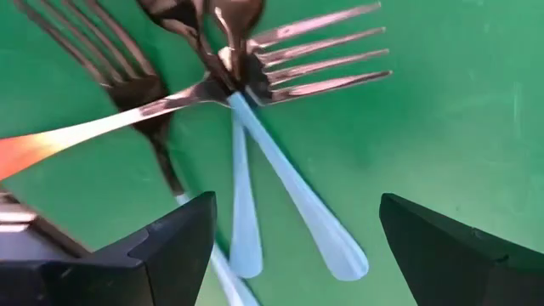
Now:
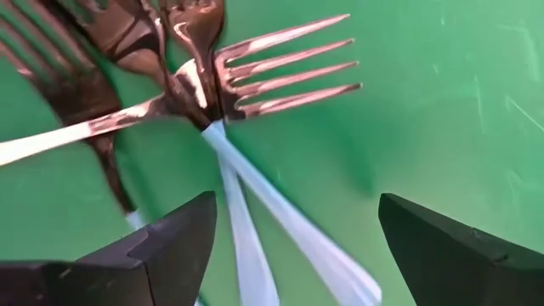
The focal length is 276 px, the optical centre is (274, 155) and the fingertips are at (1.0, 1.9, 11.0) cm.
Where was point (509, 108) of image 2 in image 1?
out of view
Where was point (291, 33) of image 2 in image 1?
[324, 21]
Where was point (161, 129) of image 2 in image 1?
[203, 113]
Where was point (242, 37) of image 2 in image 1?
[277, 23]
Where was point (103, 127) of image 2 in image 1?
[152, 112]
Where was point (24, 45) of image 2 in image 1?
[90, 47]
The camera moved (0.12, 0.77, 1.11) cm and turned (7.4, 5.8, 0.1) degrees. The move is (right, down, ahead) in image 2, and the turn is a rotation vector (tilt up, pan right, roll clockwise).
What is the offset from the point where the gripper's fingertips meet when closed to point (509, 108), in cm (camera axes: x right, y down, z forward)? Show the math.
Match in image 1: out of view, so can't triangulate
Estimated depth ≈ 10.2 cm
Right of the camera = (x − centre x) × depth / focal length = (509 − 274) × 10.2 / 276 = 8.7 cm
Down from the camera = (y − centre y) × depth / focal length = (108 − 155) × 10.2 / 276 = -1.7 cm
From the fingertips = (right, down, depth) − fingertips = (8.7, -1.7, 10.2) − (1.0, 1.9, 11.0) = (7.7, -3.6, -0.8) cm
Would the fingertips close on that exact spot? no
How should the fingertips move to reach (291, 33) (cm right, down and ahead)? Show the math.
Match in image 1: (324, 21)
Lens distortion: small
Corrected for the turn = (324, 21) rotated by (-7.4, -5.8, -0.1) degrees = (294, 64)
Disparity in y = 64 − 33 = 31 px
Pixels from centre = 64 − 155 = -91 px
Depth = (focal length × move down − pixels from centre × move ahead) / disparity = (276 × 0.77 − (-91) × 1.11) / 31 = (212.52 − (-101.01)) / 31 = 313.53 / 31 = 10.1 cm
Right of the camera = (x − centre x) × depth / focal length = (291 − 274) × 10.1 / 276 = 0.6 cm
Down from the camera = (y − centre y) × depth / focal length = (33 − 155) × 10.1 / 276 = -4.5 cm
From the fingertips = (right, down, depth) − fingertips = (0.6, -4.5, 10.1) − (1.0, 1.9, 11.0) = (-0.4, -6.4, -0.9) cm
Would the fingertips close on that exact spot? no
